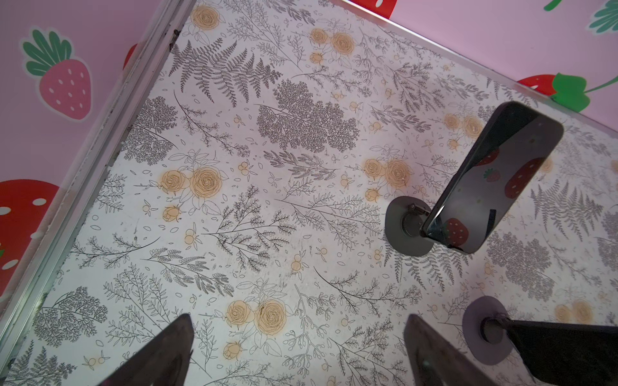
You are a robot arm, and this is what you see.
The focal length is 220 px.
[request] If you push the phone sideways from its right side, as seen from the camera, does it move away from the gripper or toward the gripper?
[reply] toward the gripper
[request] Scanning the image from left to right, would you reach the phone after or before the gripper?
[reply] after
